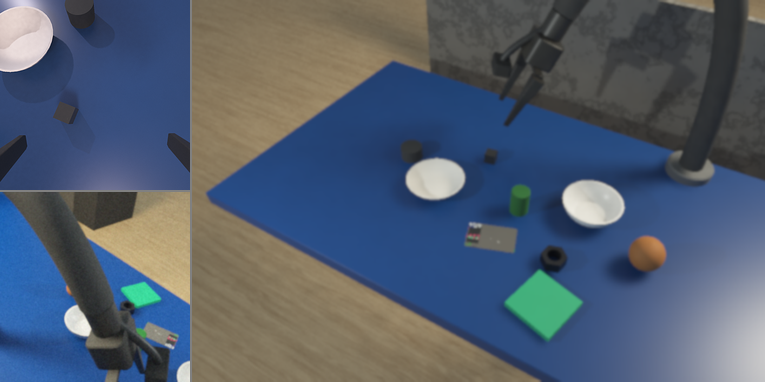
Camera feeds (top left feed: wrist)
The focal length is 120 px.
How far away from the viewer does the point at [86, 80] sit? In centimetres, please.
18.6 centimetres
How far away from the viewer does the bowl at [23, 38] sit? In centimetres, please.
20.6 centimetres
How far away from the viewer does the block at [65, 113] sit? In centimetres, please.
15.5 centimetres
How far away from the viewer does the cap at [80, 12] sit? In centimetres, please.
18.0 centimetres
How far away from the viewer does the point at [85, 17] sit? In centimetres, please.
18.6 centimetres
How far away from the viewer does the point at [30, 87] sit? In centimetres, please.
19.0 centimetres
